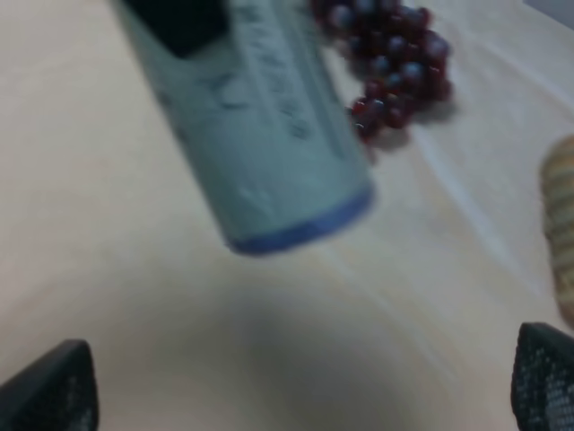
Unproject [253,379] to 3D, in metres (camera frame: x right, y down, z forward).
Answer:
(-0.020, 0.105, 0.356)

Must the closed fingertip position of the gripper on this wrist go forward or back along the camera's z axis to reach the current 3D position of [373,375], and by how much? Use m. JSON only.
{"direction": "forward", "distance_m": 0.239}

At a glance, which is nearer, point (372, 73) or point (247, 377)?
point (247, 377)

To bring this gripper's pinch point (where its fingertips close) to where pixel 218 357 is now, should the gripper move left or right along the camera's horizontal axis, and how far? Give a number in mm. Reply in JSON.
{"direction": "left", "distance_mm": 49}

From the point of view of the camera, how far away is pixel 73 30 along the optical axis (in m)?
0.496

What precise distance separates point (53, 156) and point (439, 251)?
0.309 m

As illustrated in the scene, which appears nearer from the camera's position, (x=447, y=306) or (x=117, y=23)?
(x=447, y=306)

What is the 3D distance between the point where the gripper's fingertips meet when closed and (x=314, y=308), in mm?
261

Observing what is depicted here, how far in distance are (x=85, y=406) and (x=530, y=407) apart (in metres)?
0.090

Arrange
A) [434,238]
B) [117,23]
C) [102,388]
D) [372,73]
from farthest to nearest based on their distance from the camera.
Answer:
[117,23], [372,73], [434,238], [102,388]

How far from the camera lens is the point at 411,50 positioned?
1.406 feet

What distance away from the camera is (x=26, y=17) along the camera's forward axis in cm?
50.2

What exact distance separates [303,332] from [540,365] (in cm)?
27.1

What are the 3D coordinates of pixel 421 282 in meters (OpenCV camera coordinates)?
(0.098, 0.045, 0.390)

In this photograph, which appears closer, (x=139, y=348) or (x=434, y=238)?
(x=139, y=348)

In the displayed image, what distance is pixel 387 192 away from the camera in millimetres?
423

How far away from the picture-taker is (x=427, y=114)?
1.496 ft

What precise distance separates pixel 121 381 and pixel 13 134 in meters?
0.226

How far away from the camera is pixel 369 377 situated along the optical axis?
358mm

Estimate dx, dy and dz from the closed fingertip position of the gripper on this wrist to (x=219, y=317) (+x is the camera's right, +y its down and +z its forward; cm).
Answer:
(-5.0, 3.7, 25.5)

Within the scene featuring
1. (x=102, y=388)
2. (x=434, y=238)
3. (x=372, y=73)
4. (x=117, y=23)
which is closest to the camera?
(x=102, y=388)

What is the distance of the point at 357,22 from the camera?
0.445 m

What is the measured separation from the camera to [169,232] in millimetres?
405

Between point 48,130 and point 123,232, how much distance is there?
11.7 centimetres

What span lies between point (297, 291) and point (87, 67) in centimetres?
27.3

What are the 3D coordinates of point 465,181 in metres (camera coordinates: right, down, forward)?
(0.142, -0.029, 0.428)

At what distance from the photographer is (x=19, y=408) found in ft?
0.288
